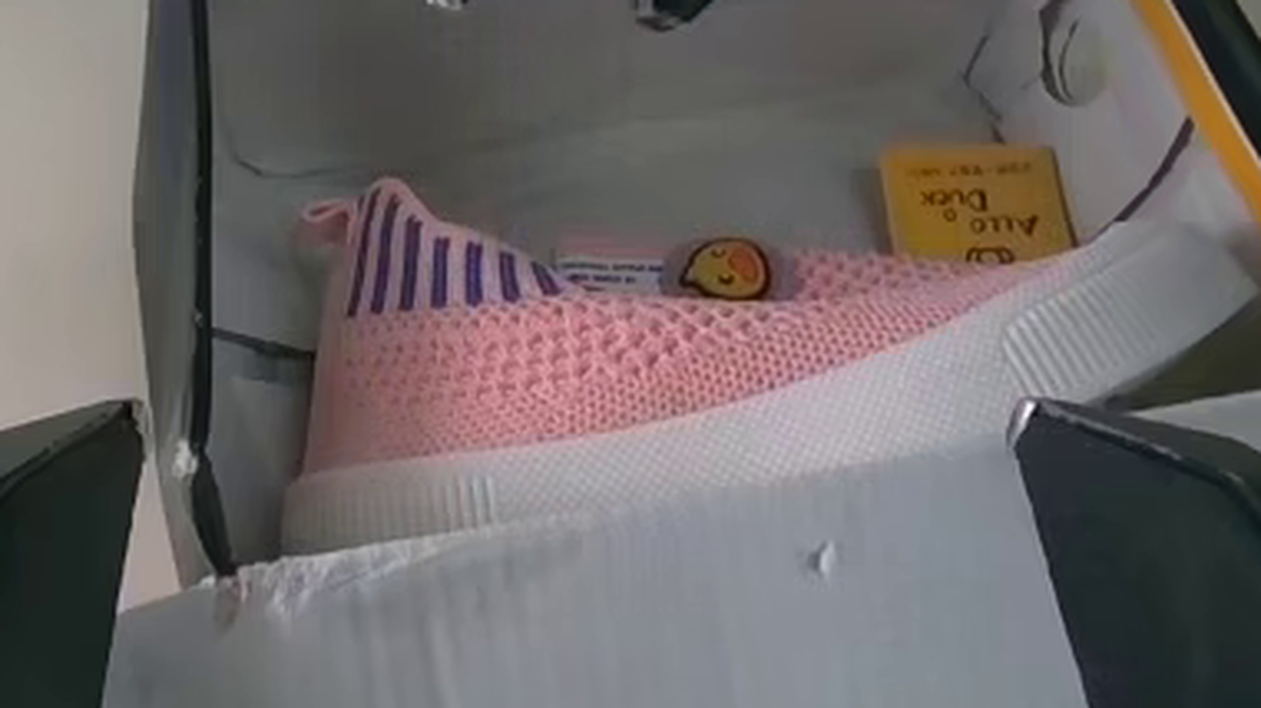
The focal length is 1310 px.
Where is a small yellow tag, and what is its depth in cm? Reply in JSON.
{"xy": [964, 200], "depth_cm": 24.2}
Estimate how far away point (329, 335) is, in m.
0.202
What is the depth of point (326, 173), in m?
0.246
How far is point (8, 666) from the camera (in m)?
0.075
